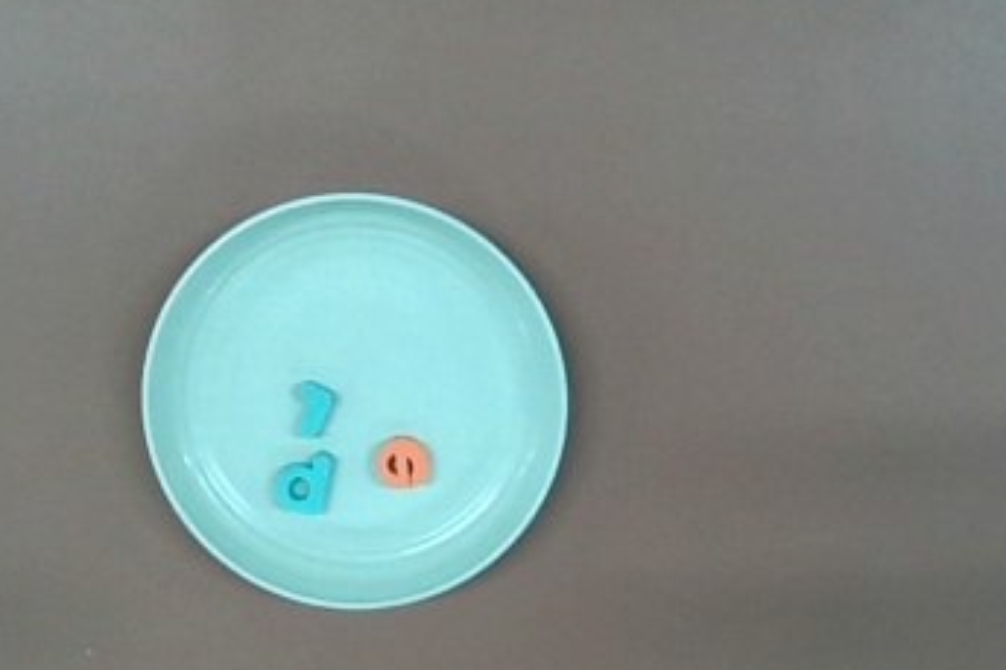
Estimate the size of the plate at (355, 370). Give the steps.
Physical size: about 19.7 cm
Opposite edges: (144, 400), (565, 400)
Size in the image = 565 - 144 = 421 px
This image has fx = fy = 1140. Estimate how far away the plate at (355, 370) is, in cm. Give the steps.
Depth = focal length * physical size / size in the image = 1140 * 19.7 / 421 = 53.3 cm
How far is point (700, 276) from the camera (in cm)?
53.9
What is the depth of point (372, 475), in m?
0.56
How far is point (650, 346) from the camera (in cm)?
54.7
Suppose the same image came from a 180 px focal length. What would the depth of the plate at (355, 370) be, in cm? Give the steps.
Depth = focal length * physical size / size in the image = 180 * 19.7 / 421 = 8.4 cm
